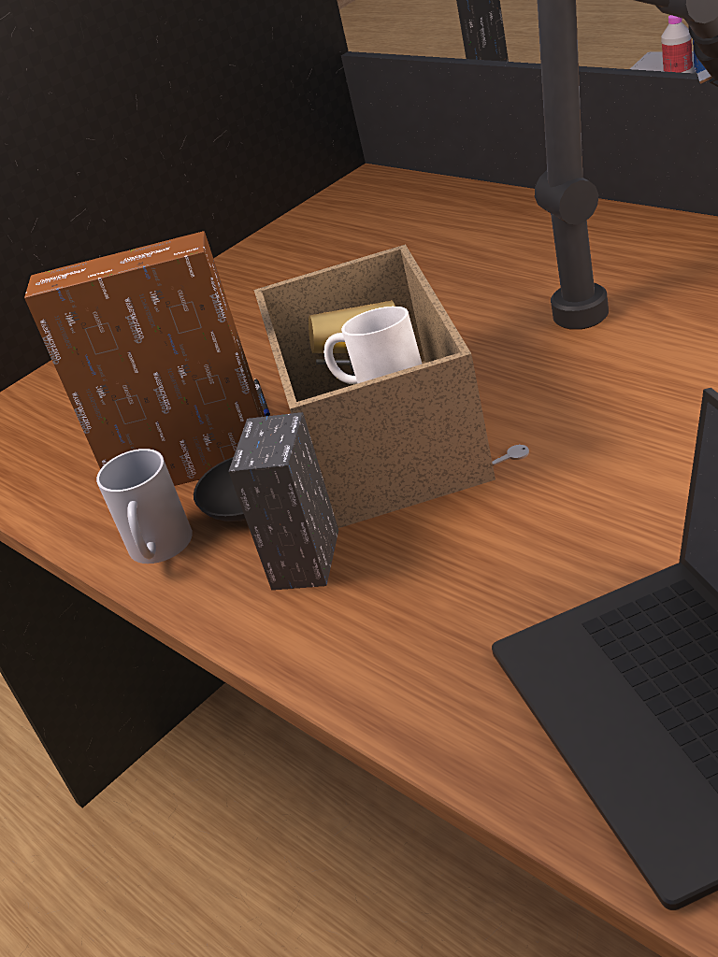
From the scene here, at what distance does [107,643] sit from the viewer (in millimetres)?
2052

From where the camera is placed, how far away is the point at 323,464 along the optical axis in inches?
49.49

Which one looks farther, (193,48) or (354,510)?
(193,48)

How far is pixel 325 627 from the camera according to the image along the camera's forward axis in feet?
3.885

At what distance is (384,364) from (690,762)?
0.525 m

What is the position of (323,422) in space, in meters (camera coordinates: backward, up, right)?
(-1.228, 0.059, -0.038)

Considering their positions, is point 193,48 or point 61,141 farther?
point 193,48

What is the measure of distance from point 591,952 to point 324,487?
0.888m

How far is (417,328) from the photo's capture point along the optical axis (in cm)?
152.1

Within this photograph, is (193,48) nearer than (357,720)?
No

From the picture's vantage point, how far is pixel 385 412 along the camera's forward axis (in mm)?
1237

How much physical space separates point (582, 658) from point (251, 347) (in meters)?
0.816

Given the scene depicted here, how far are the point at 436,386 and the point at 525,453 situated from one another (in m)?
0.169

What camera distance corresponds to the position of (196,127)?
1875mm

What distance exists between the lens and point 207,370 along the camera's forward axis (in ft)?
4.462

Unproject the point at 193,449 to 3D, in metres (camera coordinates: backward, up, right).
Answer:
(-1.422, 0.035, -0.203)

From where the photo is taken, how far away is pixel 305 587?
1.239 metres
